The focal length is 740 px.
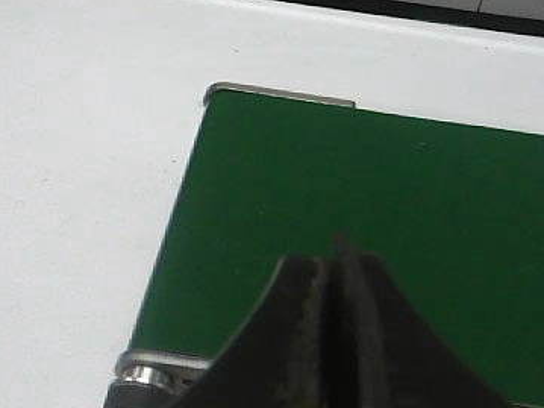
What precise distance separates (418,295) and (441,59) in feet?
0.81

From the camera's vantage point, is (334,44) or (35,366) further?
(334,44)

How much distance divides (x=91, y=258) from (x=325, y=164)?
13.7cm

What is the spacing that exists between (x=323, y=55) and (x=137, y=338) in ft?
0.90

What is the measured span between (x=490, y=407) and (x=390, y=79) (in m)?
0.45

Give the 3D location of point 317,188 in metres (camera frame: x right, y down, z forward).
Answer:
(0.022, -0.007, 0.359)

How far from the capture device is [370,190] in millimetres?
359

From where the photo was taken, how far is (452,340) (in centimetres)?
31.4

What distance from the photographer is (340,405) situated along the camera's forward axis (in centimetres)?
10.6

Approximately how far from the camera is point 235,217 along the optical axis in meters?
0.35

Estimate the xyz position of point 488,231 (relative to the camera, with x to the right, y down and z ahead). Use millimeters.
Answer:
(102, 13, 346)

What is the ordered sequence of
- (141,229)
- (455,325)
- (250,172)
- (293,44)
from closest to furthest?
(455,325), (250,172), (141,229), (293,44)

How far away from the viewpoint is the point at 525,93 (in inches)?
19.74

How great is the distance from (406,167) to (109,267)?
16.6cm

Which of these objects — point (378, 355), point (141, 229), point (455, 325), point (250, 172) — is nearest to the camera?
point (378, 355)

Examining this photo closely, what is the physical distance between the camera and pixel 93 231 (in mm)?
420

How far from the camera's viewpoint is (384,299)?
10.2cm

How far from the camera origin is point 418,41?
530 millimetres

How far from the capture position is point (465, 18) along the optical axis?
0.54 m

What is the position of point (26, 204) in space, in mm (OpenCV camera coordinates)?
(-136, -1, 430)

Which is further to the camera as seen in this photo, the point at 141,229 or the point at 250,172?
the point at 141,229

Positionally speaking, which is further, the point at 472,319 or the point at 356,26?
the point at 356,26
